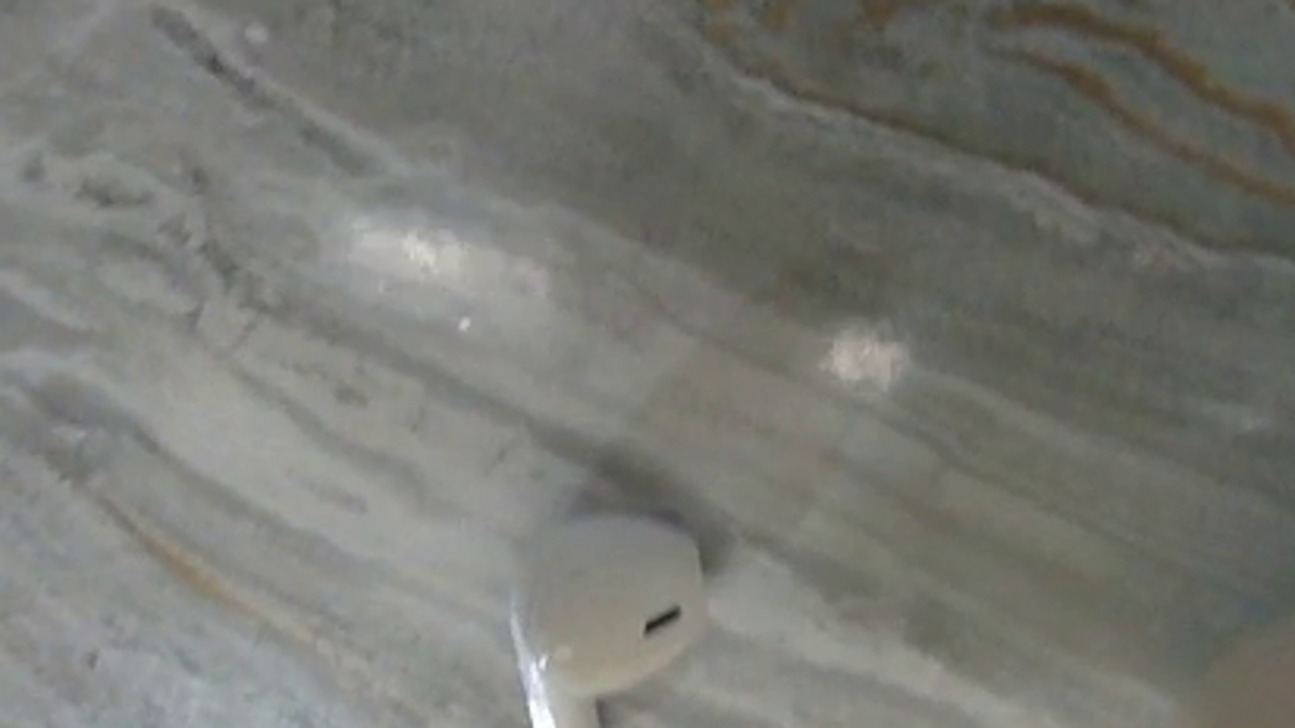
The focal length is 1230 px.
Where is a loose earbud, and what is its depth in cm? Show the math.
Pixel: (603, 619)
Edges: (518, 660), (706, 622)
Apparent span = √((706 - 518)² + (660 - 622)²) = 192 px
Actual span ≈ 1.6 cm
Depth = focal length × actual span / apparent span = 1230 × 1.6 / 192 = 10.2 cm
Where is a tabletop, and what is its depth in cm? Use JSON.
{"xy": [14, 268], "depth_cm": 11.6}
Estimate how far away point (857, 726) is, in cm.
11.1
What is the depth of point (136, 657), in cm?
14.2
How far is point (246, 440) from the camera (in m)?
0.117
